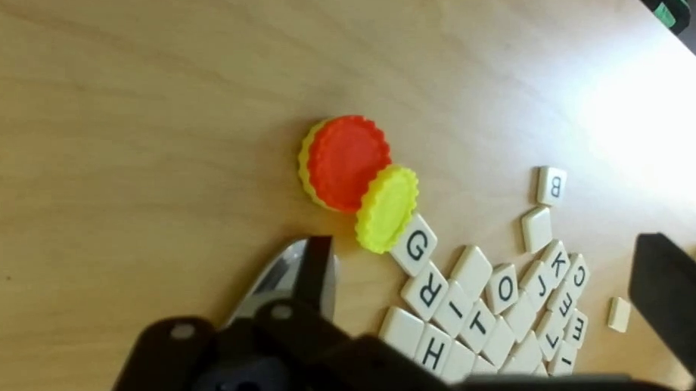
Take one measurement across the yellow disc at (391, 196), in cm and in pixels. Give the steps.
Real span ~ 3.1 cm
Opposite edges: (366, 248), (406, 167)
Span in the image = sqrt((406 - 366)**2 + (248 - 167)**2) = 90 px
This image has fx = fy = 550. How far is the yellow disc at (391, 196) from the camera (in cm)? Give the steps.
Distance = focal length * real span / span in the image = 550 * 3.1 / 90 = 18.9 cm
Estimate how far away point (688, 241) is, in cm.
40.6
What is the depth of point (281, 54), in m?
0.172
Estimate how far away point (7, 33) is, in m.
0.125
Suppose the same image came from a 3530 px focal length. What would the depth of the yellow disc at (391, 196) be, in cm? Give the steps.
Distance = focal length * real span / span in the image = 3530 * 3.1 / 90 = 121.6 cm
